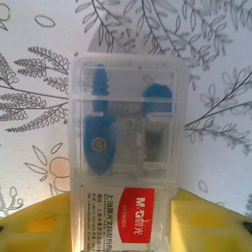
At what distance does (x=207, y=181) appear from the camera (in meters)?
0.094

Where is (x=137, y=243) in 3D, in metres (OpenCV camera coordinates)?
(0.005, 0.047, 0.081)

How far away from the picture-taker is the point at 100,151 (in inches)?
2.91

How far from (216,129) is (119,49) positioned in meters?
0.053

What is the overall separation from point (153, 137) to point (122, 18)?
0.157 feet

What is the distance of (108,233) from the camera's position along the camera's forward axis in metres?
0.080

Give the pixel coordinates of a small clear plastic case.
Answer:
(124, 146)

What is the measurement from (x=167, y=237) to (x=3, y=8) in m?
0.108

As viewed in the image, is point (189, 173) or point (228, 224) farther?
point (189, 173)

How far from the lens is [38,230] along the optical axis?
0.237 ft

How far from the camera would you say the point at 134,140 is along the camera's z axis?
7.4 centimetres

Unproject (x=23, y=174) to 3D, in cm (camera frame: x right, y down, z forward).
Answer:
(-4.7, 2.2, 9.1)

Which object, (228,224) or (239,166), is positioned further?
(239,166)

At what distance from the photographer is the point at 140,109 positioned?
7.3 centimetres

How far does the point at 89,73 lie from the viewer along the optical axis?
0.070 metres

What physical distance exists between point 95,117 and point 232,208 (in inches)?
3.09

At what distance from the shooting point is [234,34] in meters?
0.082
